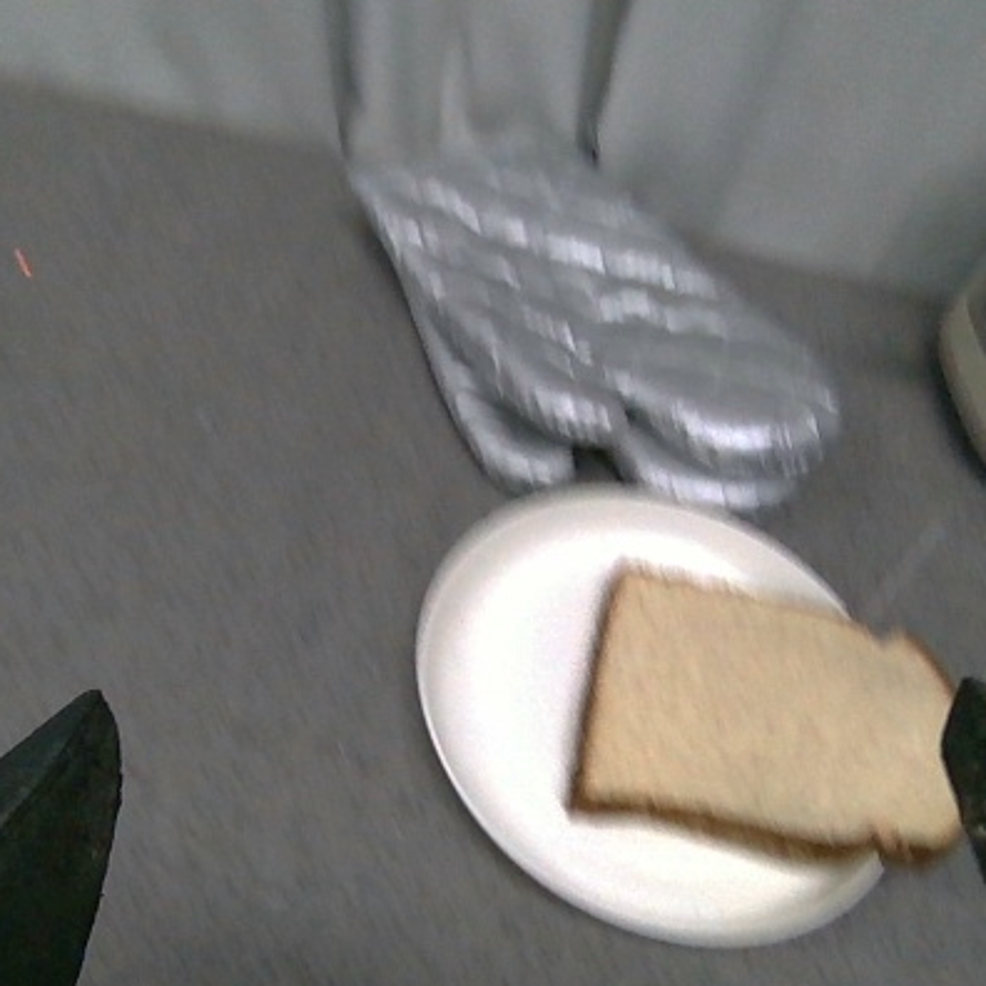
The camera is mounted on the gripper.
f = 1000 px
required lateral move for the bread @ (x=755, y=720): Right
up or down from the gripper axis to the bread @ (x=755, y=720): Down
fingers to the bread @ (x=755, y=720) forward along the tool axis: 20.6 cm
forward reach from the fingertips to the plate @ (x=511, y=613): 25.6 cm
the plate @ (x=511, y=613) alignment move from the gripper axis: Right: 2.3 cm, then down: 16.3 cm
